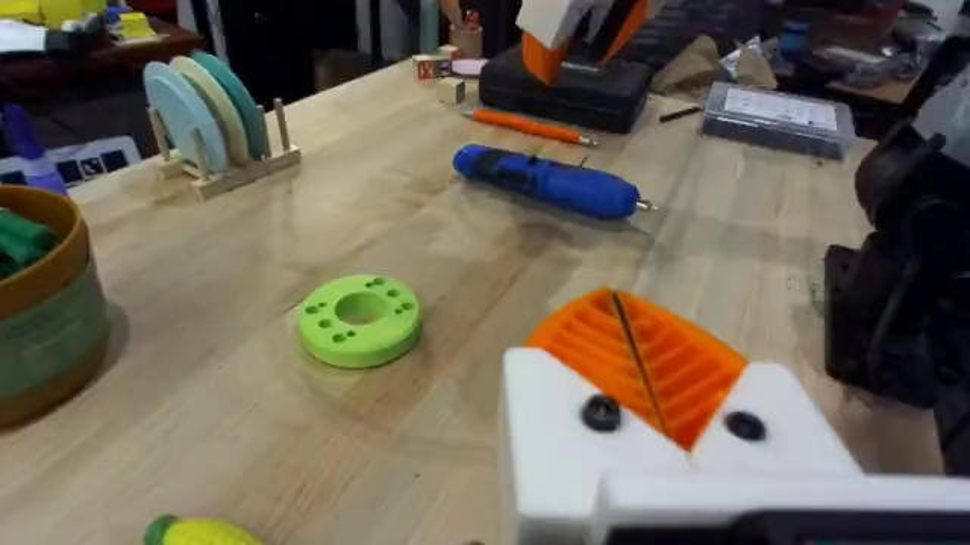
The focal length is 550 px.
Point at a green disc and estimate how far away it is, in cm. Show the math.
Location: (358, 326)
Edges: (299, 322), (419, 322)
Apparent span = 419 - 299 = 120 px
Physical span ≈ 8.5 cm
Distance = focal length * physical span / apparent span = 550 * 8.5 / 120 = 39.0 cm
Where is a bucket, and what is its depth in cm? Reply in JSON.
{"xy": [52, 297], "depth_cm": 31.2}
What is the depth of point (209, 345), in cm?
39.6
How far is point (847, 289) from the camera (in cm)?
44.2
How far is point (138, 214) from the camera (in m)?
0.53
